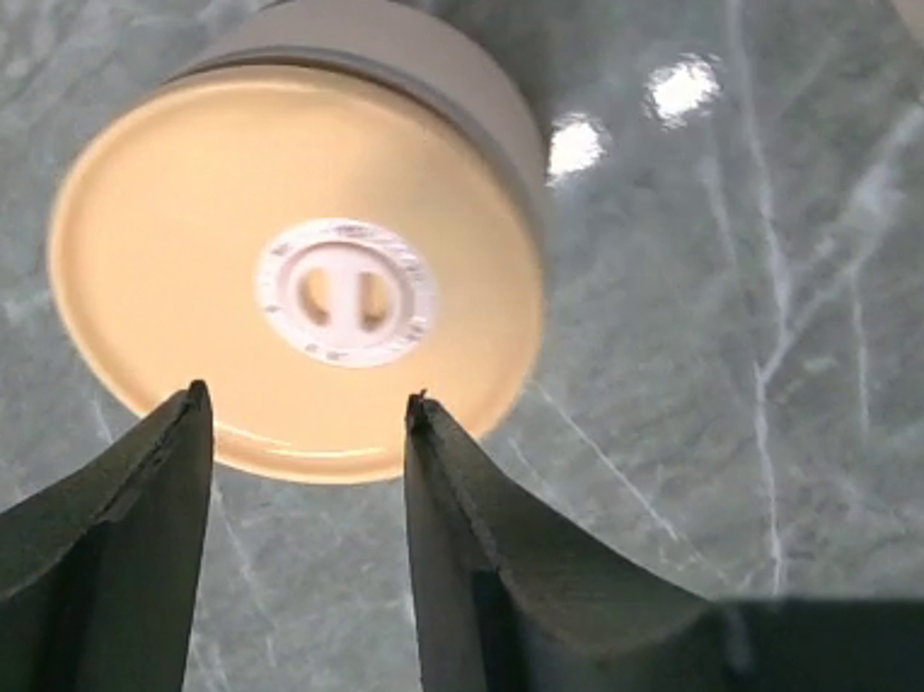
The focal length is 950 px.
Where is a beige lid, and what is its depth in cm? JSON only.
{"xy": [286, 235], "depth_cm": 21.6}
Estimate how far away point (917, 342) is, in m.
0.27
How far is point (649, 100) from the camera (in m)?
0.26
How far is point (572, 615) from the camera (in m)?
0.07
